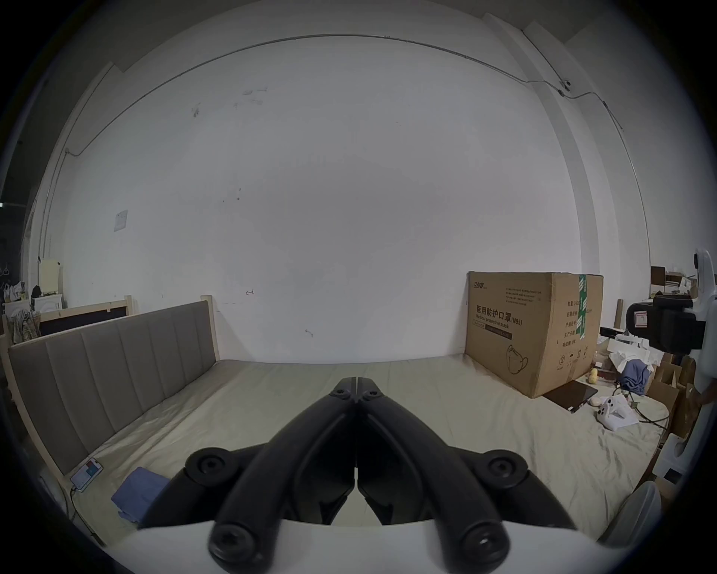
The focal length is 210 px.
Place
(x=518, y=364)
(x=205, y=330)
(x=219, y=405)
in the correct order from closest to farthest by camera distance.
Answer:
(x=219, y=405) → (x=518, y=364) → (x=205, y=330)

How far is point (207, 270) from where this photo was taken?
3.434ft

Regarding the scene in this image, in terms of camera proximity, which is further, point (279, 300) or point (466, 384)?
point (279, 300)

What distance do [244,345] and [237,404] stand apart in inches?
19.85

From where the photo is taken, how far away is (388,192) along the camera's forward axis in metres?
1.093

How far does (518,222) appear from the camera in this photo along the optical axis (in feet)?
3.769

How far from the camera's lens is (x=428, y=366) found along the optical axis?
3.372 feet

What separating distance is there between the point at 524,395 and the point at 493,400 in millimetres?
153

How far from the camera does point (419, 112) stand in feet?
3.499

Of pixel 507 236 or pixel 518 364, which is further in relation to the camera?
pixel 507 236

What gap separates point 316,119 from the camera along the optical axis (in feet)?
3.398

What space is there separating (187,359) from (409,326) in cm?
116.7

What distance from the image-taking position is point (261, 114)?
3.295ft

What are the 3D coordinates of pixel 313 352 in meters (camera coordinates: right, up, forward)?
(-0.250, -0.358, 1.118)

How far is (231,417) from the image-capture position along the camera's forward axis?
0.551 m

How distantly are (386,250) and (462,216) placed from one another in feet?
1.720

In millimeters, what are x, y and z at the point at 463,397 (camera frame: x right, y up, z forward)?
(404, -425, 689)

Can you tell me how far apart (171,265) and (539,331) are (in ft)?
6.430

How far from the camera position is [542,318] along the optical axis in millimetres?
592

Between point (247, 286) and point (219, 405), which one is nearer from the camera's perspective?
point (219, 405)

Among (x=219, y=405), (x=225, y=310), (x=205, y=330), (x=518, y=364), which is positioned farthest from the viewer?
(x=225, y=310)

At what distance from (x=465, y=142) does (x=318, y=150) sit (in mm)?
970

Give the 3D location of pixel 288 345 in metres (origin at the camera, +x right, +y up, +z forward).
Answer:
(-0.390, -0.316, 1.108)
